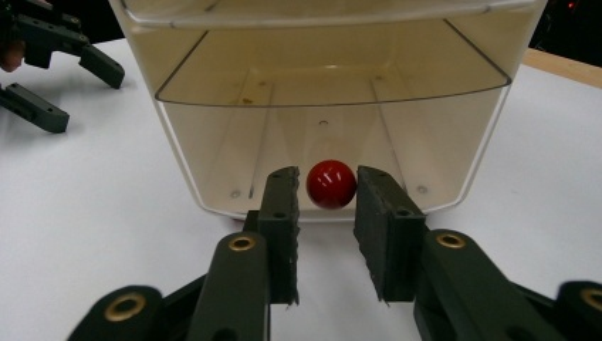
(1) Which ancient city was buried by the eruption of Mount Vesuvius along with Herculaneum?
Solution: Pompeii
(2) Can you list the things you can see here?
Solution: There are black gripper jaws, a shiny red ball-shaped knob, a clear and cream plastic container, and a white tabletop.
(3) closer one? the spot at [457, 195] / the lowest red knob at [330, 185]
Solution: lowest red knob at [330, 185]
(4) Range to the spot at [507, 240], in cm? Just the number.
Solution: 15.0
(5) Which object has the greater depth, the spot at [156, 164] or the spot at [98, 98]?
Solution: spot at [98, 98]
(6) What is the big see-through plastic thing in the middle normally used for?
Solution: storing small items
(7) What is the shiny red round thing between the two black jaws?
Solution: a red ball-shaped knob
